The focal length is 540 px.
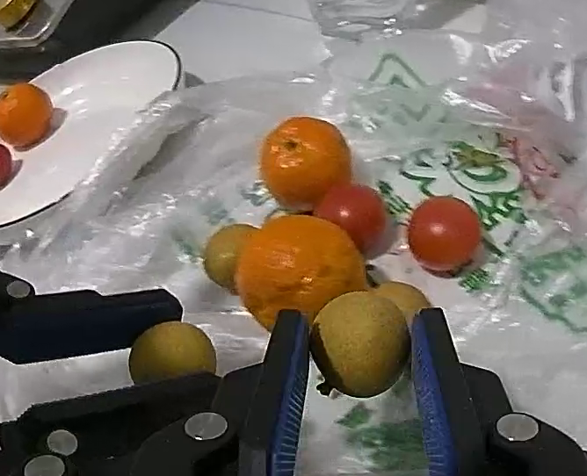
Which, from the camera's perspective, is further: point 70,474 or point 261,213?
point 261,213

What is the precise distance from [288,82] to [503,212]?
0.12 m

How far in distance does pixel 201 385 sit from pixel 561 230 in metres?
0.14

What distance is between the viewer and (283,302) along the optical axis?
167mm

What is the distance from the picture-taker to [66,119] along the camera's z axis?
35.0cm

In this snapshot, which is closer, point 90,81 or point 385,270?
point 385,270

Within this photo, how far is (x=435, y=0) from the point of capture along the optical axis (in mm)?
343

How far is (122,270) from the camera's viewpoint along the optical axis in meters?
0.23

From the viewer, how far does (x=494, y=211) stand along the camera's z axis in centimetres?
21.0

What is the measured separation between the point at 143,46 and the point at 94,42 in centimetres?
10.7

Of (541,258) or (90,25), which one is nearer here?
(541,258)

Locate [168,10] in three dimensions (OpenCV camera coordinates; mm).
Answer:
(-120, -205, 459)

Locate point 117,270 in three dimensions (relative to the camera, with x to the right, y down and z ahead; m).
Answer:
(-0.077, 0.015, 0.229)

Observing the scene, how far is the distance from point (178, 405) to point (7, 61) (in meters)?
0.48

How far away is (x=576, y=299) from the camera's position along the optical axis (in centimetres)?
17.1

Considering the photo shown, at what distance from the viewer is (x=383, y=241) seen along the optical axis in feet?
0.70

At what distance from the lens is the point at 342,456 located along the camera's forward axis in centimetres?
16.3

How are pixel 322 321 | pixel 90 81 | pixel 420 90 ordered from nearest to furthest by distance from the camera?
pixel 322 321 → pixel 420 90 → pixel 90 81

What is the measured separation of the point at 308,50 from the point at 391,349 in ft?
0.87

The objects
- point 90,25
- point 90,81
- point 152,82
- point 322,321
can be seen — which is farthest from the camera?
point 90,25

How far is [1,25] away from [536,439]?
1.521 feet

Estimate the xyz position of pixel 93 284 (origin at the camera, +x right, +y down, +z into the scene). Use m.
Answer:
(-0.088, 0.022, 0.227)

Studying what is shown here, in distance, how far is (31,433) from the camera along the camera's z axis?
0.346 feet
